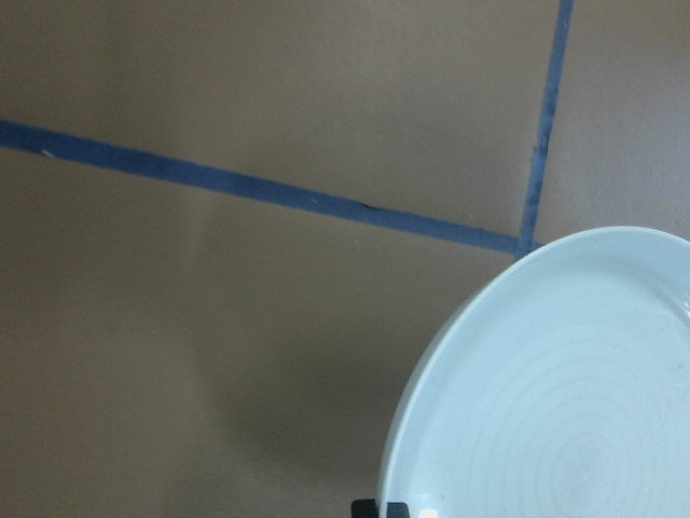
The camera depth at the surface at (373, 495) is 25.2 cm.
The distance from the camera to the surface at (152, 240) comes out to 20.1 cm.
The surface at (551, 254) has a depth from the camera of 17.4 cm.
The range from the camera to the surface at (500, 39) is 26.3 cm.
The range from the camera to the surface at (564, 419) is 19.4 cm.
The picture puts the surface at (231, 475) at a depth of 22.1 cm.
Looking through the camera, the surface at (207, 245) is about 21.0 cm away.
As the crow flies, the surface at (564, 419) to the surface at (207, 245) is 15.9 cm.
